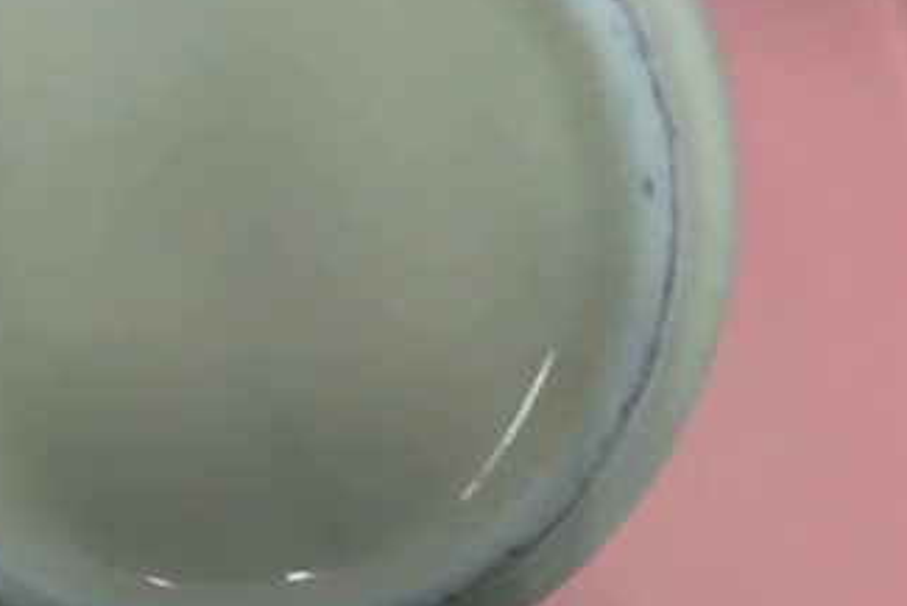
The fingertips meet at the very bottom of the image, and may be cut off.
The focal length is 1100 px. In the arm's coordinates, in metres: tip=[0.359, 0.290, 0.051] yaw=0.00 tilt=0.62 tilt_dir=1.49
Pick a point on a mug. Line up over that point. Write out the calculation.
Mug: at (219, 152)
Where the gripper would land: (273, 511)
Gap right in the picture ≈ -0.005 m
Gap up in the picture ≈ 0.057 m
Picture right, in the arm's axes = (cos(yaw), sin(yaw)) = (cos(0.00), sin(0.00)) = (1.000, 0.000)
Picture up, in the arm's axes = (-sin(yaw), cos(yaw)) = (0.000, 1.000)
Move = gap right × picture right + gap up × picture up = -0.005 × (1.000, 0.000) + 0.057 × (0.000, 1.000) = (-0.005, 0.057) m
Target = tip + move = (0.359, 0.290) + (-0.005, 0.057) = (0.354, 0.347) m
Distance to move = √((-0.005)² + 0.057²) = 0.057 m
Lined up before the move (within 0.02 m)? 0.057 ≥ 0.02, so no
